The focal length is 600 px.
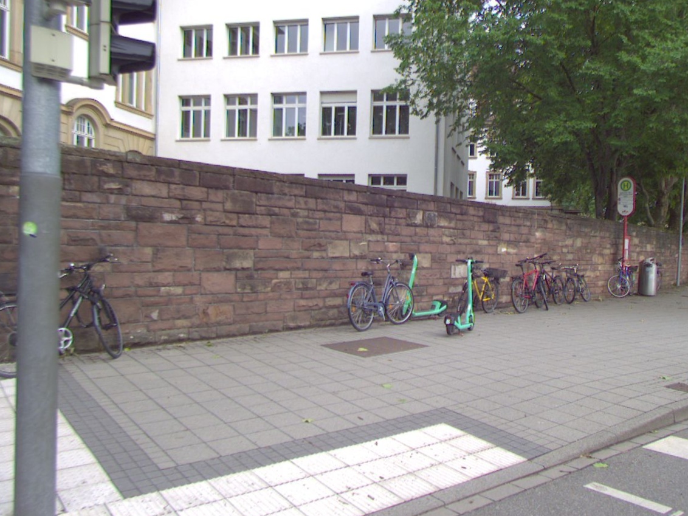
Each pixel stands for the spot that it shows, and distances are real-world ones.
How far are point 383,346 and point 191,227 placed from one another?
289 cm

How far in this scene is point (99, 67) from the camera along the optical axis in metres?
3.33

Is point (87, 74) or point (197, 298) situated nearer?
point (87, 74)

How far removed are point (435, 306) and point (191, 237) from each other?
487cm

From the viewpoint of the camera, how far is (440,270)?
1159cm

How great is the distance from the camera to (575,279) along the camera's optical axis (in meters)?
16.0

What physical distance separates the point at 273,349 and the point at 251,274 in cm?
144

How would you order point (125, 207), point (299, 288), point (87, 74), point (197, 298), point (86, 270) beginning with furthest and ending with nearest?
point (299, 288)
point (197, 298)
point (125, 207)
point (86, 270)
point (87, 74)

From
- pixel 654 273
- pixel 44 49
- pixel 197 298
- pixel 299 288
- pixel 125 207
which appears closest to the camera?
pixel 44 49

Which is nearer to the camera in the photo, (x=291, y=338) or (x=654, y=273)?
(x=291, y=338)

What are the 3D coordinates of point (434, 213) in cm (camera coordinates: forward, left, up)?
(1136, -174, 82)

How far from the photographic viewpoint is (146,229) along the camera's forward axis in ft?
24.5

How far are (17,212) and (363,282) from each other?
4.71m

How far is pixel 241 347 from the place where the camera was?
24.9 feet

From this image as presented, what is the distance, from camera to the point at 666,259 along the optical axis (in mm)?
22396

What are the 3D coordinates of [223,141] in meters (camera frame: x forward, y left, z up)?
(27.68, 5.39, 5.04)

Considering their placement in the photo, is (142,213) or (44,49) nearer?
(44,49)

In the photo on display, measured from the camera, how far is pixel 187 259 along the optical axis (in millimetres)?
7871

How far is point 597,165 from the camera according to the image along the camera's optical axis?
74.3 ft

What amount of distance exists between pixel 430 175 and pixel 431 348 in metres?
17.8

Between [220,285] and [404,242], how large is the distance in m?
3.87

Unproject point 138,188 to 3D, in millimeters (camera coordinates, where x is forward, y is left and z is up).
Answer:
(7398, 2442, 804)

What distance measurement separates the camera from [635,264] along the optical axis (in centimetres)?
1817
